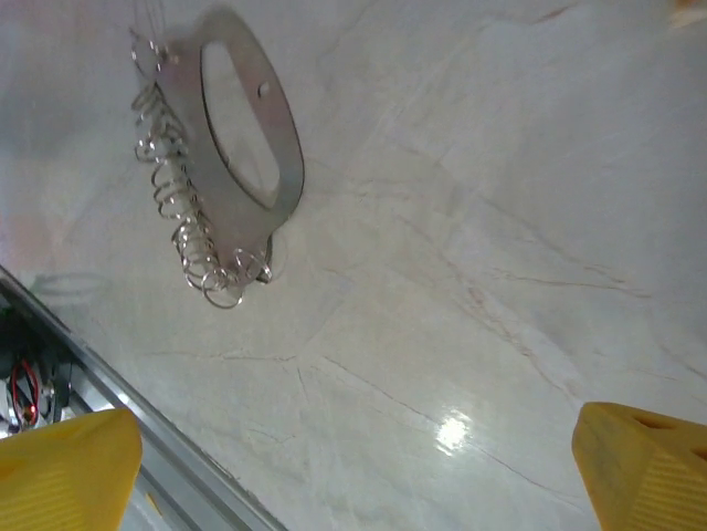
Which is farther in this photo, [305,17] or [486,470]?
[305,17]

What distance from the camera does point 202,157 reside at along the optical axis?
0.237 metres

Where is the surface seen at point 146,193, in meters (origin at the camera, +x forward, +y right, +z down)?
(0.274, -0.128, -0.047)

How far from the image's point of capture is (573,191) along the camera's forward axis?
13.1cm

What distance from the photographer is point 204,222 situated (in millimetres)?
238

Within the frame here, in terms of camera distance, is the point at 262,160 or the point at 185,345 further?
the point at 185,345

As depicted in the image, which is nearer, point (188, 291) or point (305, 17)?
point (305, 17)

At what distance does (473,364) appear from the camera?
15.3 cm

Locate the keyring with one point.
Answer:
(238,133)

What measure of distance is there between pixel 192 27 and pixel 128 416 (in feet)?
0.735

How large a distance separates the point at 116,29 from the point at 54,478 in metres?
0.311

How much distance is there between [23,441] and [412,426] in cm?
12.7

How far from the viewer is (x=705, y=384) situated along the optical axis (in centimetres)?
11.5

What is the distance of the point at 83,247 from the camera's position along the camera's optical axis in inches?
13.03

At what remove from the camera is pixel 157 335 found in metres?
0.274

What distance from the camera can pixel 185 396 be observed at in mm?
258

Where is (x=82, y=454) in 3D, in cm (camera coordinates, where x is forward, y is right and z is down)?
(7.6, -4.7, 3.3)

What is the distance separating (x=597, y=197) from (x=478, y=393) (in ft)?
0.245
